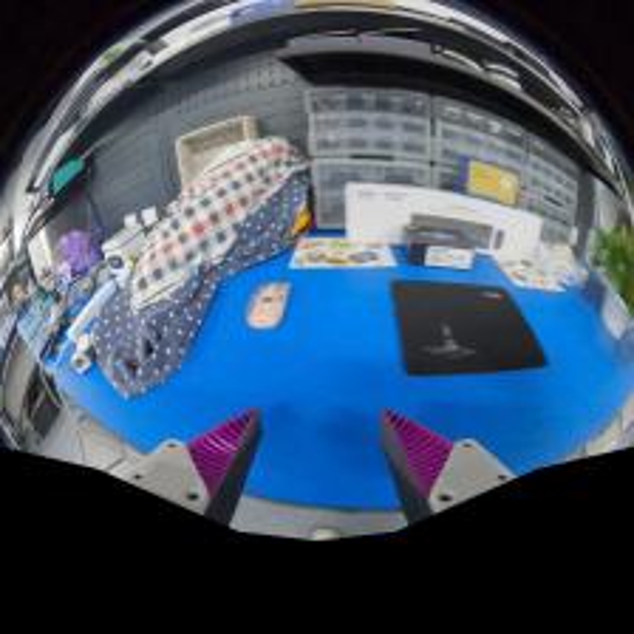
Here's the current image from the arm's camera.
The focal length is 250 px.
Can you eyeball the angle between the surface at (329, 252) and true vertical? 89 deg.
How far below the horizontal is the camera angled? 40 deg.
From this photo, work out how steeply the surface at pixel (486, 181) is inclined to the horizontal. 89 deg.
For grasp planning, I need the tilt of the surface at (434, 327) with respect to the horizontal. 1 deg.
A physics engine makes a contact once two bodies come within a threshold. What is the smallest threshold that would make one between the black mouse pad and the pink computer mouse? 16.7cm.
